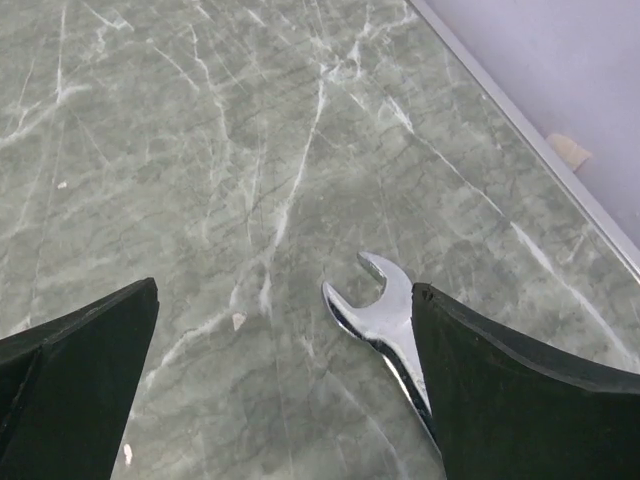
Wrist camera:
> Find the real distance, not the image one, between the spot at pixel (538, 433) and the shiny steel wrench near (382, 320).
Approx. 139 mm
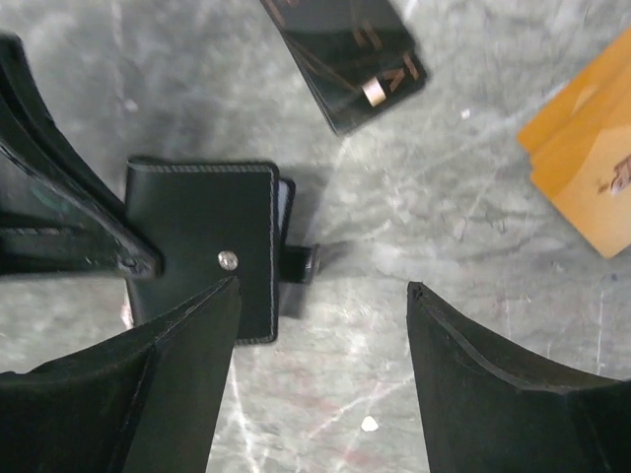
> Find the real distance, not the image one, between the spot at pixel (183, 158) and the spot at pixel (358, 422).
Approx. 192 mm
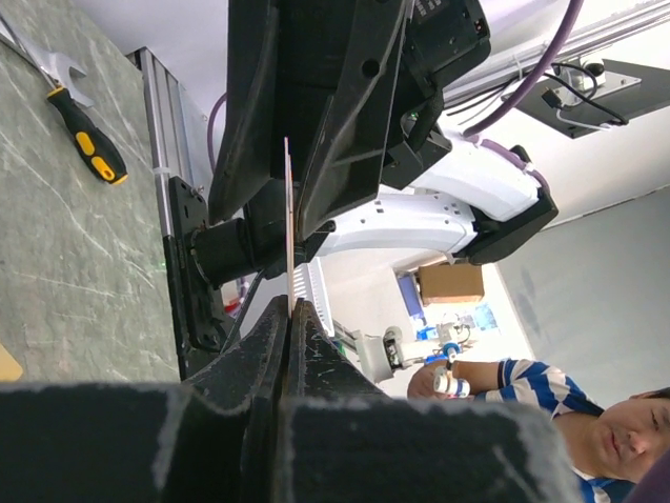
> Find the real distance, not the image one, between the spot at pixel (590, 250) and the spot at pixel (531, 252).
Approx. 316 mm
